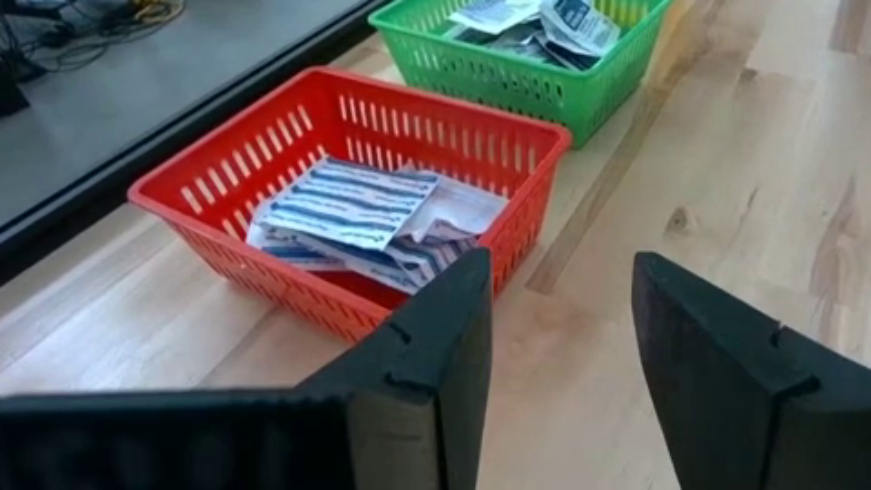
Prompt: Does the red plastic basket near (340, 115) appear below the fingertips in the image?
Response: No.

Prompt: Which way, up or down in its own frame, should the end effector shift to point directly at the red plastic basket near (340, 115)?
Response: Move down.

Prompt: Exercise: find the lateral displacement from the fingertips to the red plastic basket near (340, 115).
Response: My estimate is 10.2 centimeters to the left.

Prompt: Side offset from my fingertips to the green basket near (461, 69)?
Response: 4.0 centimeters to the left or so.

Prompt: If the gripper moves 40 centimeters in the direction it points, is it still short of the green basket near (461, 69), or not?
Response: no

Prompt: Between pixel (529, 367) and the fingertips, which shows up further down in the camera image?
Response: In the camera image, pixel (529, 367) appears further down.

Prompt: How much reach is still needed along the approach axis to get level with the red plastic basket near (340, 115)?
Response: It's 20.5 centimeters.

